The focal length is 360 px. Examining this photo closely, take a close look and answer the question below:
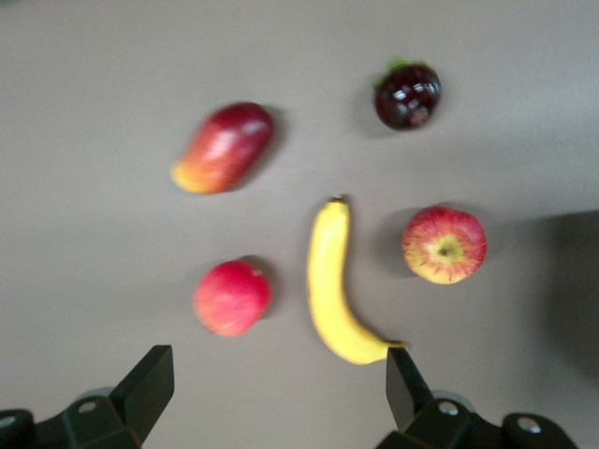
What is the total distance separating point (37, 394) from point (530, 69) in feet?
2.417

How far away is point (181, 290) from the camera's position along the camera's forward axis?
45.1 cm

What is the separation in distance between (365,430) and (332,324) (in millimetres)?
163

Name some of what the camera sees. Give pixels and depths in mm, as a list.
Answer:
- banana [332,291]: 380 mm
- apple [445,246]: 324 mm

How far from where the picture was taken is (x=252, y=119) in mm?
349

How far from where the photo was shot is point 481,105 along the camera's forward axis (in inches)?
13.96

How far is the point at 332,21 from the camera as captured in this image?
0.366m

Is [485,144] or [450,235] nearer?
[450,235]

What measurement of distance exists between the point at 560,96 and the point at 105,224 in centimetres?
51.9

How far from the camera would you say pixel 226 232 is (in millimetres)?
427

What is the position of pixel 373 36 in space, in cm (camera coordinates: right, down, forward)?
(7.2, -19.3, 36.1)

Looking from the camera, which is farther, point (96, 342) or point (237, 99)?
point (96, 342)

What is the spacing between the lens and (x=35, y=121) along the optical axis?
44.5 cm

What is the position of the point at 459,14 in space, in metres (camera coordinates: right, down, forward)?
(0.150, -0.205, 0.344)

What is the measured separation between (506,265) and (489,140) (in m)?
0.130

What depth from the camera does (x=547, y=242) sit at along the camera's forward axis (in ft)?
1.203

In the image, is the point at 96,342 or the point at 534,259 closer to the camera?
the point at 534,259

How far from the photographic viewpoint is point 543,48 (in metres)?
0.337
